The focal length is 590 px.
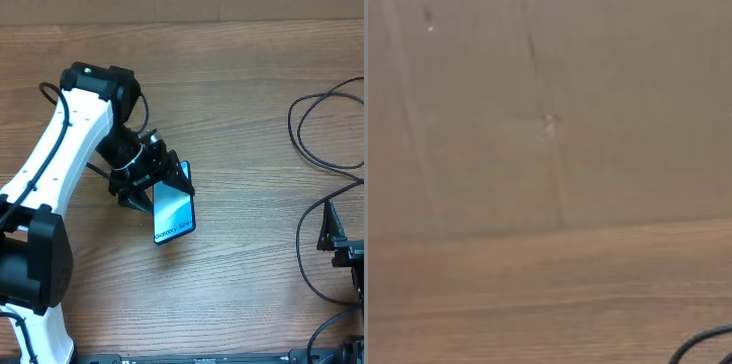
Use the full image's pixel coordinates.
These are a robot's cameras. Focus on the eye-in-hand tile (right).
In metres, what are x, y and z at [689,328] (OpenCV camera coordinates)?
(0.105, 0.112, 0.433)

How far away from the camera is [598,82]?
1.998 ft

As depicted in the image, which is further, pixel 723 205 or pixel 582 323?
pixel 723 205

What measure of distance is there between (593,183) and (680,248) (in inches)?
5.07

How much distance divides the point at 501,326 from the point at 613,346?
10.7 cm

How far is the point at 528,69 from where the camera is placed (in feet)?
2.05

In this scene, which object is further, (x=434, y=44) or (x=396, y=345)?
(x=434, y=44)

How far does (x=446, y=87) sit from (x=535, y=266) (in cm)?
20.9

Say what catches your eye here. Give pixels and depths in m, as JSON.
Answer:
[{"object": "brown cardboard wall", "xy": [675, 56], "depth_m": 0.579}]

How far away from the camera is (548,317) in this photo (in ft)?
1.62

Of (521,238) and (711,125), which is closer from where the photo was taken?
(711,125)

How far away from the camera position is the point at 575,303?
0.51m

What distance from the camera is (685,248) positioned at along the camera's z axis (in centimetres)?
56.2

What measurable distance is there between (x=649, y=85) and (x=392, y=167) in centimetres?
29.7

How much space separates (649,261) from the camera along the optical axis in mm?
552

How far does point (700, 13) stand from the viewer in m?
0.56

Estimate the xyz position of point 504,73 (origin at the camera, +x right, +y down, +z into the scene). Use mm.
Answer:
(-41, -108, 634)

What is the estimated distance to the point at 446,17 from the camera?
2.074 ft
